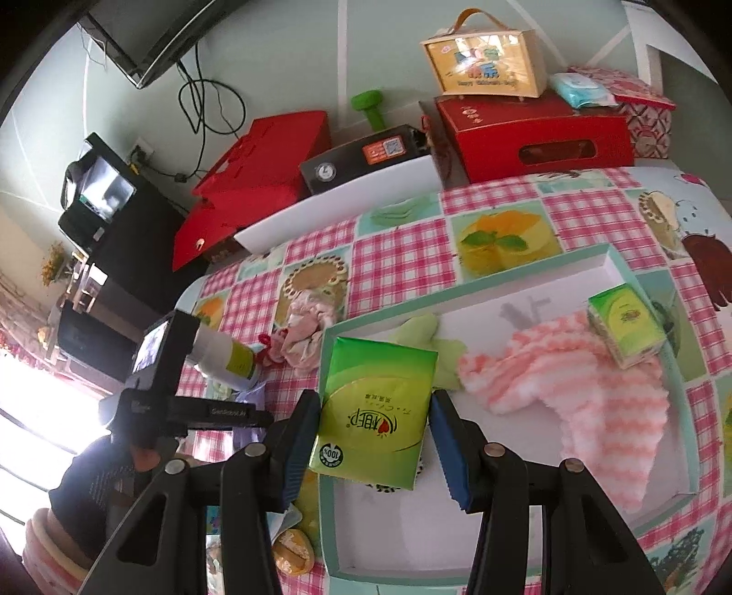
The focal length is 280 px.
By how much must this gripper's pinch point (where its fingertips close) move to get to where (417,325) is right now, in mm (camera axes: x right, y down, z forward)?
(39, -34, 117)

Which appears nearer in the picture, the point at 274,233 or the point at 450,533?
the point at 450,533

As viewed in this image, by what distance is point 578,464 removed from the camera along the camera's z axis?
60 millimetres

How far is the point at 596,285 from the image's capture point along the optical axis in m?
0.19

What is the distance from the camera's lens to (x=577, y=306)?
0.19 meters

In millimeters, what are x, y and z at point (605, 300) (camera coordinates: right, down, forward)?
(181, -17, 161)

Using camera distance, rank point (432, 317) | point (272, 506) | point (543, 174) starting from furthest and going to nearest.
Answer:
point (543, 174)
point (432, 317)
point (272, 506)

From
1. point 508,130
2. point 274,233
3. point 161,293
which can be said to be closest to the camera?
point 508,130

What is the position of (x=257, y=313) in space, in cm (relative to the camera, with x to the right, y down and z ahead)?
(-16.5, -1.4, 38.4)

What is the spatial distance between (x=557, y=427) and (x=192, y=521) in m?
0.22

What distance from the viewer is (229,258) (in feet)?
2.33

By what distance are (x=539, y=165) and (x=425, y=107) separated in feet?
1.07

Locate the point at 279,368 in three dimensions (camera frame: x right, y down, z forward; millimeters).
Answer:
(-108, 54, 317)

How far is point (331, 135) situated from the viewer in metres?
0.57

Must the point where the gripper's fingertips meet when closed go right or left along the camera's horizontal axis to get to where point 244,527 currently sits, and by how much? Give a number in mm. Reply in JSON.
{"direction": "left", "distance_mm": 29}

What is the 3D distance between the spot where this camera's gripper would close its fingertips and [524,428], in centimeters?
12.8

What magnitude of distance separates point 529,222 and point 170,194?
101.7 cm

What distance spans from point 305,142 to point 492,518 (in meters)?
0.56

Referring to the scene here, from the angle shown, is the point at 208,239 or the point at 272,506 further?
the point at 208,239

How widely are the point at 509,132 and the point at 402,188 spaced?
7.62 inches

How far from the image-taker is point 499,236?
26.5 centimetres

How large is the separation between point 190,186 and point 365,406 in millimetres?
937

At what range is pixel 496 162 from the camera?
346 millimetres

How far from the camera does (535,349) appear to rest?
6.44 inches

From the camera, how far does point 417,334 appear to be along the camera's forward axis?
23.9cm

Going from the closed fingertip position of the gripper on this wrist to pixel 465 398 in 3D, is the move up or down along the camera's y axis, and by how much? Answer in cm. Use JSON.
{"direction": "down", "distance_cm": 2.3}

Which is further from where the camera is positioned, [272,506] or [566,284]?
[566,284]
